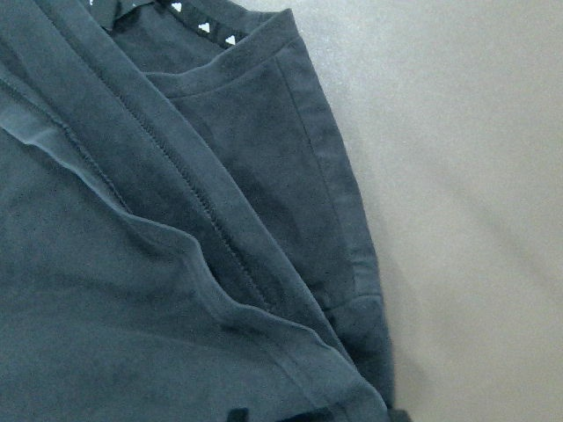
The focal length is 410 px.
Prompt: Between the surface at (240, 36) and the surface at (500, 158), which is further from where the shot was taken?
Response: The surface at (240, 36).

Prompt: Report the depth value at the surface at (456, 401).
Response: 172 millimeters.

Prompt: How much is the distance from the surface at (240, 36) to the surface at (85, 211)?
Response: 125 millimeters.

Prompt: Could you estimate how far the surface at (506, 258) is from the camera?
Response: 177 millimeters.

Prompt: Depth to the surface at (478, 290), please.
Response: 177 millimeters.

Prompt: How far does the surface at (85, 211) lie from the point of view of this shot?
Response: 213 millimeters.

